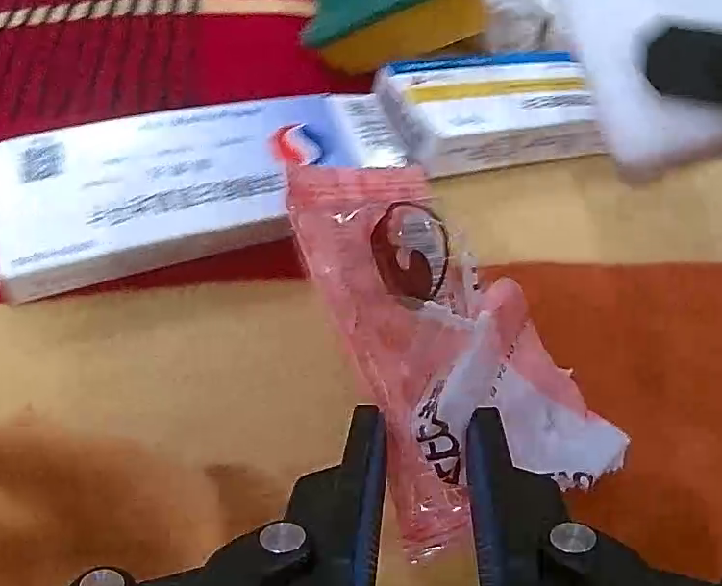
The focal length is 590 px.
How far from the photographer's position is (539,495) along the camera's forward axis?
89 mm

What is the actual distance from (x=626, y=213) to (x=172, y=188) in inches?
6.84

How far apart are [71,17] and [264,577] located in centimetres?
22.6

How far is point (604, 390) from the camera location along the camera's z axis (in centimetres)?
18.0

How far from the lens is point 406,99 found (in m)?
0.192

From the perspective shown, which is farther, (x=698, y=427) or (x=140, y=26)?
(x=140, y=26)

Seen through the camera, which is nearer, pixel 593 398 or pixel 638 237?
pixel 593 398

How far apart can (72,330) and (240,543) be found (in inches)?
3.79

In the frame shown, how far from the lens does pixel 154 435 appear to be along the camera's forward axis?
0.141 meters

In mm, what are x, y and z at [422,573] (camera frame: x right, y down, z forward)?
(14, 72, 140)

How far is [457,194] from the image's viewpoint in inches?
8.05

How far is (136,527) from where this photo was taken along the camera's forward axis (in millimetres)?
129

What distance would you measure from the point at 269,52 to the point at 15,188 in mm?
116

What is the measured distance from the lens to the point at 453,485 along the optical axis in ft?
0.411

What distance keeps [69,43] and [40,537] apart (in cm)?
17.6

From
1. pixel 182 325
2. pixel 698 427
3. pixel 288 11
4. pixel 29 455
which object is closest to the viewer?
pixel 29 455

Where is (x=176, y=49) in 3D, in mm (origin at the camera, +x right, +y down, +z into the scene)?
(-73, -93, 207)

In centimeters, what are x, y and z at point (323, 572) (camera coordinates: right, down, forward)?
(-0.6, 3.8, 7.4)

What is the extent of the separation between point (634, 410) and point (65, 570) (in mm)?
175

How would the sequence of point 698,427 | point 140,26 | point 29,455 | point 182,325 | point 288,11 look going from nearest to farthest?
1. point 29,455
2. point 182,325
3. point 698,427
4. point 140,26
5. point 288,11

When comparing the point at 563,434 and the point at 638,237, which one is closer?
the point at 563,434

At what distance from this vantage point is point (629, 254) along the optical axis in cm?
21.3

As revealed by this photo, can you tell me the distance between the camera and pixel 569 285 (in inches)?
7.78
